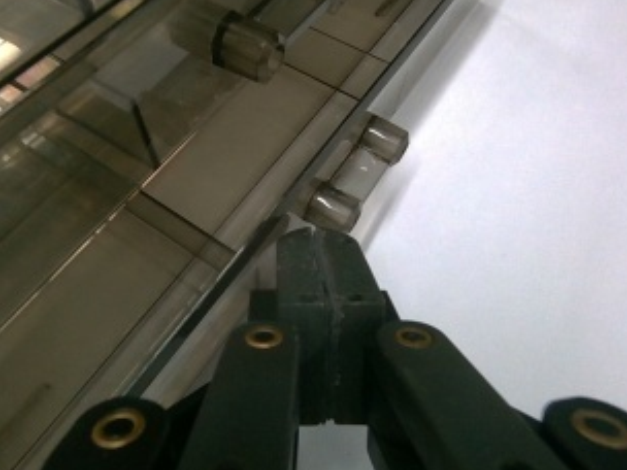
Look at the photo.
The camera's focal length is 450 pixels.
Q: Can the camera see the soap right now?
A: No.
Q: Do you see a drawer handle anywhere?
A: Yes.
